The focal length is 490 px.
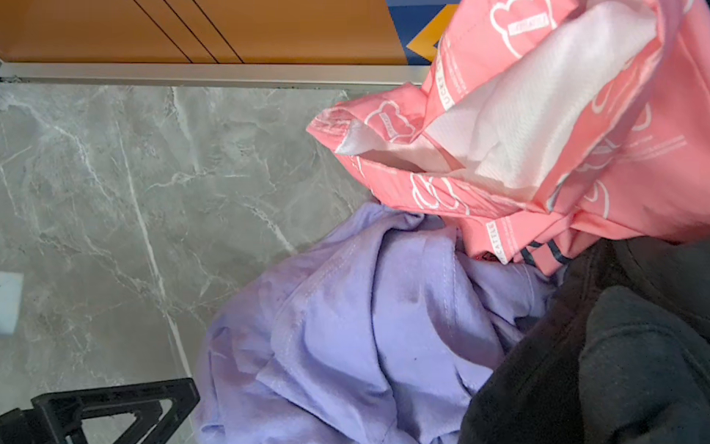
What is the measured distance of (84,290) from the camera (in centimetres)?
52.0

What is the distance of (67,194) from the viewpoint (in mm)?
580

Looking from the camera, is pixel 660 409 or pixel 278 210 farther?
pixel 278 210

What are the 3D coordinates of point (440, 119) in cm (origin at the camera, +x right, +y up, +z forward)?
(4.0, 4.4, 22.3)

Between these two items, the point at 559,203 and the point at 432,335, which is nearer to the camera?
the point at 559,203

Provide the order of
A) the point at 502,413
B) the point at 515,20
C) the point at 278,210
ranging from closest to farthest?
the point at 515,20
the point at 502,413
the point at 278,210

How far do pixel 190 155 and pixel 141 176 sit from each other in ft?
0.19

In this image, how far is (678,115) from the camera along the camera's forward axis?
0.642 feet

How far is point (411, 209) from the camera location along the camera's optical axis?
31.9cm

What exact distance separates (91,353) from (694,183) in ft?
1.63

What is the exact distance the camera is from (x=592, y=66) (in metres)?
0.17

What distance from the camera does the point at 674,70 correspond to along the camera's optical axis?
184 millimetres

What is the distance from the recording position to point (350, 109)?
0.907 ft

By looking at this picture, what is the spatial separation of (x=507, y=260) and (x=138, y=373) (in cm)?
33.6

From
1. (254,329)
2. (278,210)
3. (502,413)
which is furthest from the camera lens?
(278,210)

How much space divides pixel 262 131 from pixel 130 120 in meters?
0.17

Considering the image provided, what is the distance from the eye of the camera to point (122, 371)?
1.540 ft

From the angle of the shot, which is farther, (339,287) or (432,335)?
(339,287)

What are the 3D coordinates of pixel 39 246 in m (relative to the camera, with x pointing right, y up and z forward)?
(-0.317, -0.023, 0.564)

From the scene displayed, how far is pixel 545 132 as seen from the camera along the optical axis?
201mm

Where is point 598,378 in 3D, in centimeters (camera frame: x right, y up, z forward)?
(9.0, -5.4, 17.2)

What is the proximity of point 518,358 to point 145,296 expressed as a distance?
1.231 ft

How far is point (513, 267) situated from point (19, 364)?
1.540 ft
